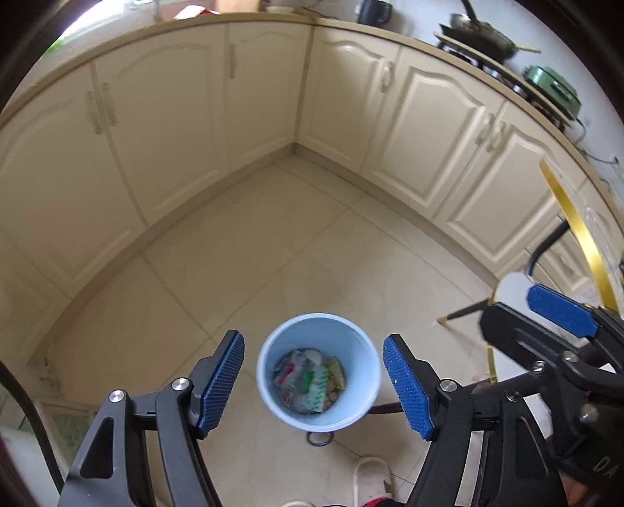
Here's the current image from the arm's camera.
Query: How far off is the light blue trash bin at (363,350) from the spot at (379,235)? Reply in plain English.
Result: My estimate is 0.647 meters.
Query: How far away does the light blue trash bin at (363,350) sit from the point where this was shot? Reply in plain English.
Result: 0.588 meters from the camera.
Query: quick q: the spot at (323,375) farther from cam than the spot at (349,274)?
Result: no
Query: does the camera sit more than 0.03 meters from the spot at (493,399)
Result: yes
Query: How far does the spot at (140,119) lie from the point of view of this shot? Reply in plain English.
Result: Estimated at 0.459 meters.
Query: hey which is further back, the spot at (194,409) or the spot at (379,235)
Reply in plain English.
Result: The spot at (379,235), it's more distant.
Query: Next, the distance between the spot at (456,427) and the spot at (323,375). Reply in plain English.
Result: It comes to 0.644 meters.
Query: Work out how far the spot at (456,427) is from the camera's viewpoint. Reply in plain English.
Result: I'd estimate 0.054 meters.
